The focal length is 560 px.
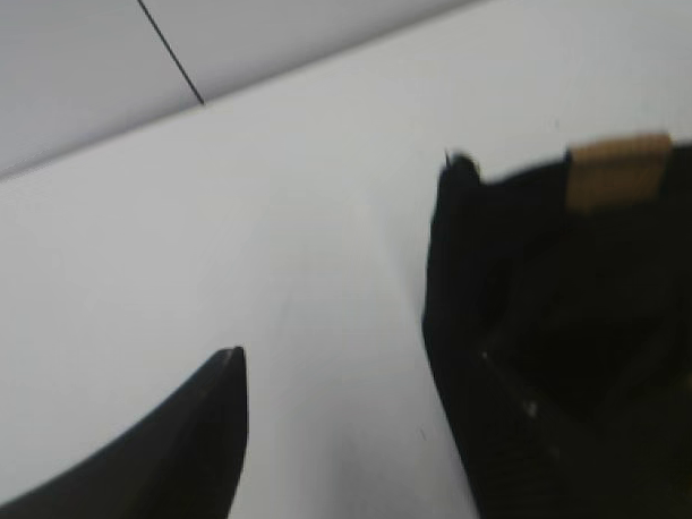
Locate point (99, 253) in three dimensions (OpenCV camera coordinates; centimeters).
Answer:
(-18.2, -0.5, 41.2)

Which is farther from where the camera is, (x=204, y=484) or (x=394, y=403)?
(x=394, y=403)

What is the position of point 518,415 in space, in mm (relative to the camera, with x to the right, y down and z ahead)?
(27, 25, 90)

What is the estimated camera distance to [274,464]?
310 mm

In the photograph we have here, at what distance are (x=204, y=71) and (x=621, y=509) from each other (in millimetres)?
479

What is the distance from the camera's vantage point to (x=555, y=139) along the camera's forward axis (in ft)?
1.227

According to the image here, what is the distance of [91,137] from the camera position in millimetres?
491

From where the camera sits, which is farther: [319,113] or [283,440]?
[319,113]

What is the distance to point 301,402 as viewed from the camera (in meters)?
0.323

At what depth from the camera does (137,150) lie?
459 mm

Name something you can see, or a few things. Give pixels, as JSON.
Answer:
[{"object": "bag", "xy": [546, 329]}]

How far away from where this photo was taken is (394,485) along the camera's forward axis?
0.957 feet

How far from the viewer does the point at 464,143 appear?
0.390m

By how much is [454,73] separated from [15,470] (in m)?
0.400

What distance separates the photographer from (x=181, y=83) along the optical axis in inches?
18.86

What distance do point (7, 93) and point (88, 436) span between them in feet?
0.917

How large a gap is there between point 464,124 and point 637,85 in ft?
0.384

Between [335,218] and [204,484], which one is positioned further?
[335,218]
